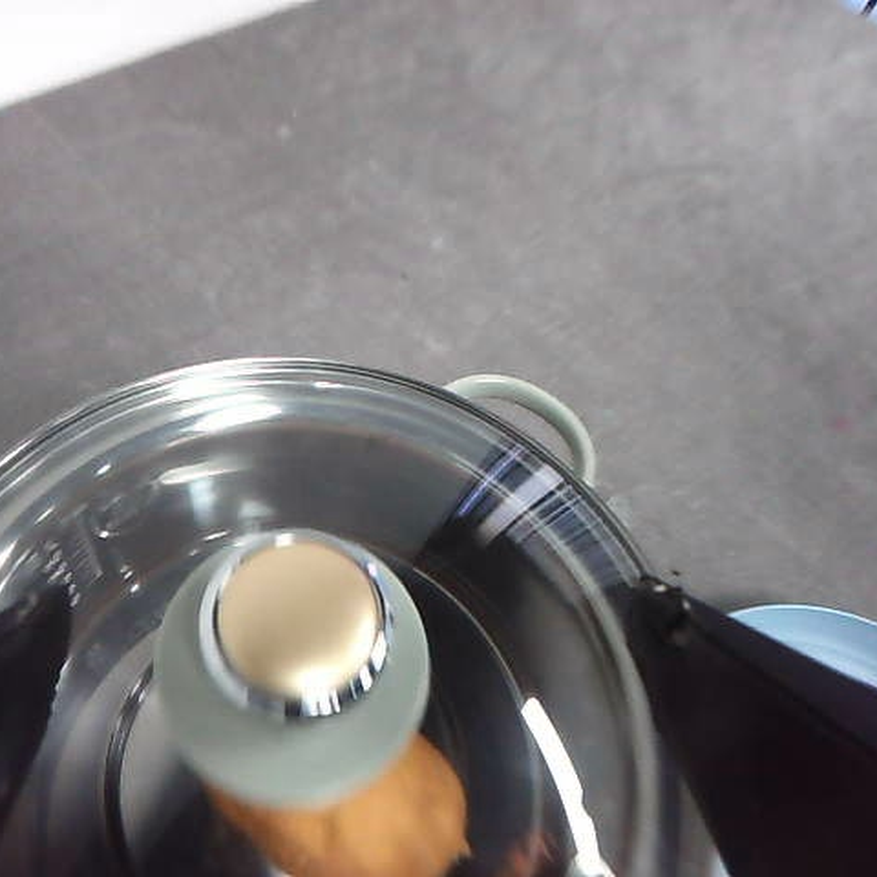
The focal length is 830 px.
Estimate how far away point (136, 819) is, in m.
0.315
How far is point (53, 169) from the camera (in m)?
0.573
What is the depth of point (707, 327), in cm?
53.7
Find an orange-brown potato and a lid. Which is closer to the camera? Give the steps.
Orange-brown potato: pixel (402, 826), depth ~ 26.2 cm
Lid: pixel (163, 475), depth ~ 29.8 cm
Depths: 26.2 < 29.8
Answer: orange-brown potato
